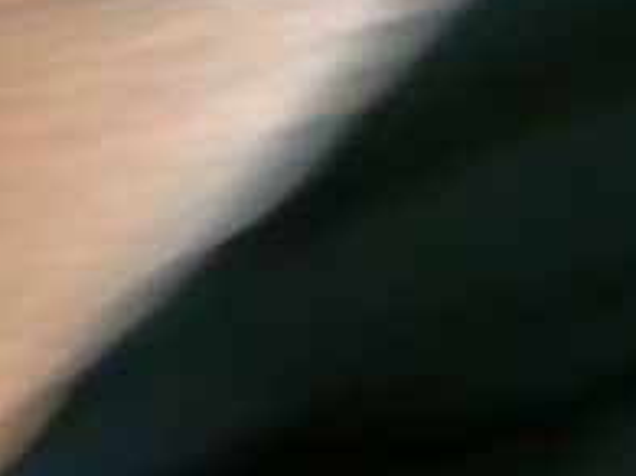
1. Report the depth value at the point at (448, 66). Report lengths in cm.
approximately 23.6 centimetres
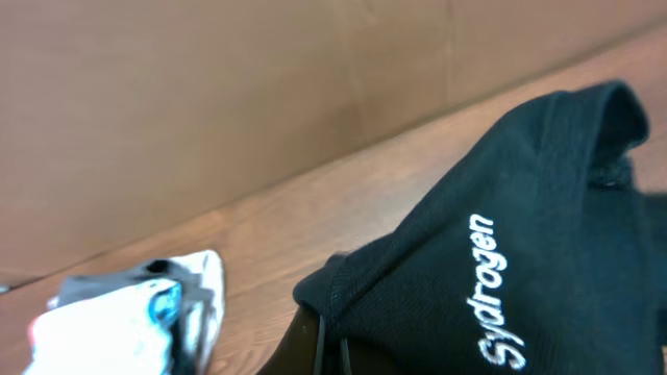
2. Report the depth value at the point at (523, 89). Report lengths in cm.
approximately 57.6 centimetres
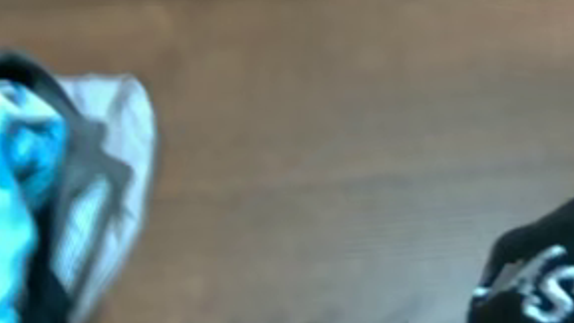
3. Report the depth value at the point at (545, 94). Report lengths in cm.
approximately 45.6 centimetres
